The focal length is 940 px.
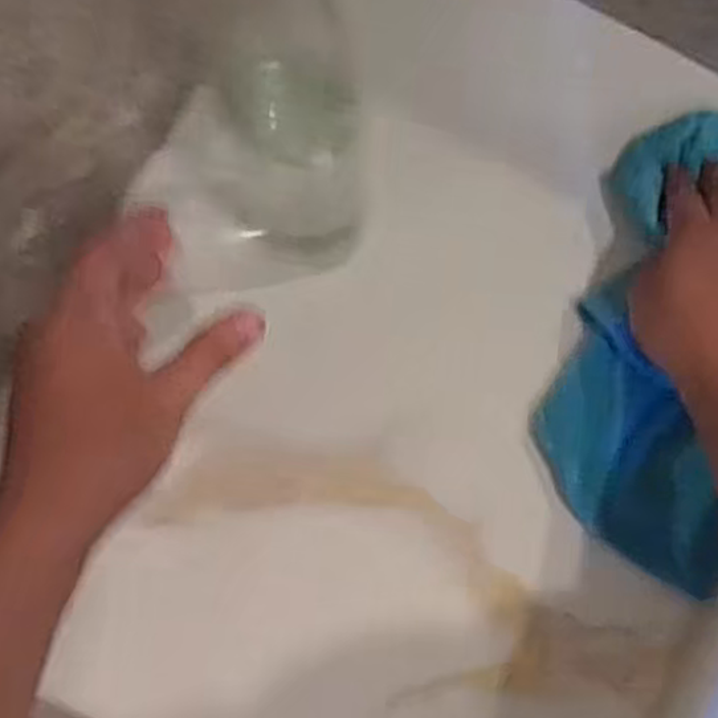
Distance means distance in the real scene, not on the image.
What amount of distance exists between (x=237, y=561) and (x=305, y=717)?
9.5 centimetres

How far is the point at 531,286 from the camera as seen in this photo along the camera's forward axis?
553 mm

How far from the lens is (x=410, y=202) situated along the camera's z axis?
56.7 cm

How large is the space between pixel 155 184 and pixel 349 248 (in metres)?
0.113

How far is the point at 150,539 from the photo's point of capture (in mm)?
529

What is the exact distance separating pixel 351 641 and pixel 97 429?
213 mm

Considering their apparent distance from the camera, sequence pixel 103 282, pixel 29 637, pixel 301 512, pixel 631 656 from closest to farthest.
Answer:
pixel 29 637 → pixel 103 282 → pixel 631 656 → pixel 301 512

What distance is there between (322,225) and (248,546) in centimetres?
18.9

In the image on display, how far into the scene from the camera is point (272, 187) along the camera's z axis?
0.568 meters

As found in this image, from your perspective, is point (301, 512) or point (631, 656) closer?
point (631, 656)

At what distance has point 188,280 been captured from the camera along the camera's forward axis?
558 mm

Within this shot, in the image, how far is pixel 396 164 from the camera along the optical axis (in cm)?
57.1

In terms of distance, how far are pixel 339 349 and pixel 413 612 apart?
0.520 feet

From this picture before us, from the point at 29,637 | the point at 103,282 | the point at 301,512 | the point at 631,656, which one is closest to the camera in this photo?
the point at 29,637

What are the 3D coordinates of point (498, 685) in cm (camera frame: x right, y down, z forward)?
(7.5, 17.8, 48.9)

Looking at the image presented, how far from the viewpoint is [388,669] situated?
501mm

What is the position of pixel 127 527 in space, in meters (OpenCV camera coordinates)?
(-0.125, 0.094, 0.529)

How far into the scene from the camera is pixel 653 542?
0.500 metres

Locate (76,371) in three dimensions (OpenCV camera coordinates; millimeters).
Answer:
(-103, 7, 371)

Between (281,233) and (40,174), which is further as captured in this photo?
(281,233)

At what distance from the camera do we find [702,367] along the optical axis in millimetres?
445

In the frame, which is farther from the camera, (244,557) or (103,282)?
(244,557)
